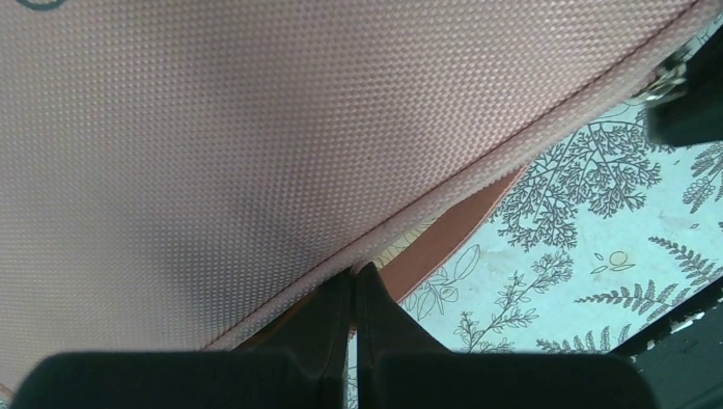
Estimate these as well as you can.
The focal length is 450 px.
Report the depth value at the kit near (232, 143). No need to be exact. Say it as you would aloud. ten centimetres
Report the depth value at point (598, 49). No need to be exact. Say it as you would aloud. nine centimetres
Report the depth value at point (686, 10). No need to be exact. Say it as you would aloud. eight centimetres
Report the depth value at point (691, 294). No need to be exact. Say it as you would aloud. twenty centimetres
